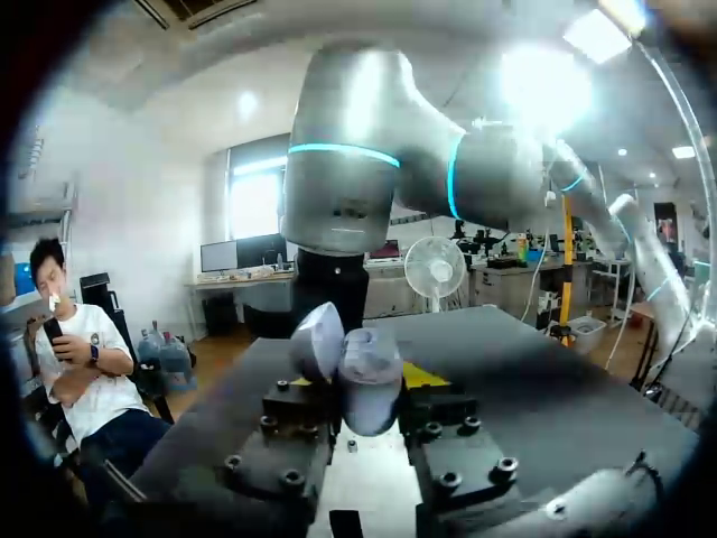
- For my depth test, please say which of the spot at pixel x=264, y=275 and the spot at pixel x=467, y=332 is the farther object.
= spot at pixel x=264, y=275
- The spot at pixel x=264, y=149 and the spot at pixel x=210, y=393: which one is nearer to the camera?
= spot at pixel x=210, y=393
- how far away is the spot at pixel x=191, y=277 from the camera in this shot
Answer in metres. Digits only.
= 2.30
- Looking at this photo, what's the depth of the spot at pixel x=434, y=223 in metres? Digits only.
= 2.85
- What's the camera depth reading for the spot at pixel x=176, y=214 in metres? Digits only.
= 2.03
- Judging from the image, how far is the spot at pixel x=176, y=214 from the spot at pixel x=434, y=223 in metres? Digits only.
= 3.20
